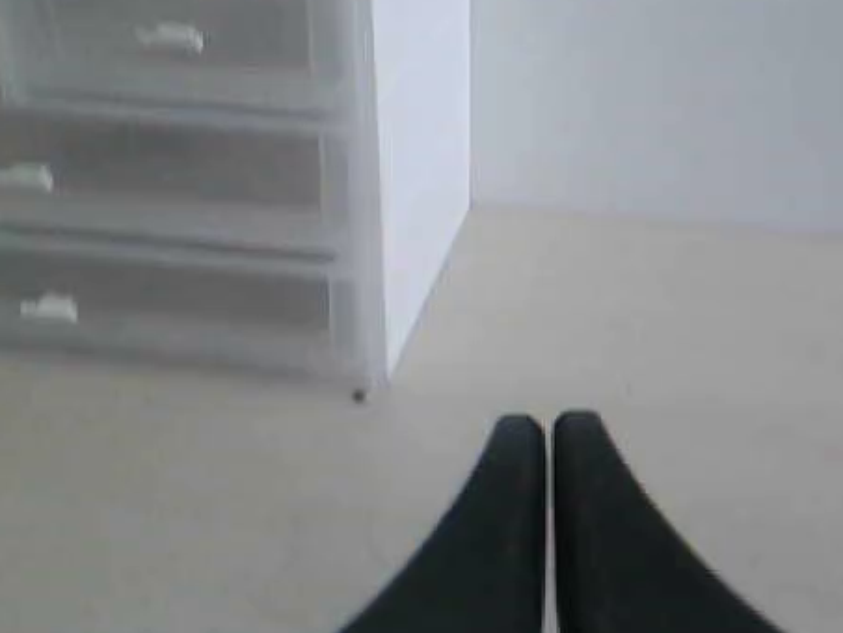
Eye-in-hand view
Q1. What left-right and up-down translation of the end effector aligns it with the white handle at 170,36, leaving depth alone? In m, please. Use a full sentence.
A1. To face the white handle at 170,36 head-on, the hand should translate 0.174 m to the left and 0.007 m up.

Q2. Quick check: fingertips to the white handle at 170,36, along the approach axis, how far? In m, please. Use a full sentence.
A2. Depth-wise, along the approach, the white handle at 170,36 lies in front of the fingers by 0.334 m.

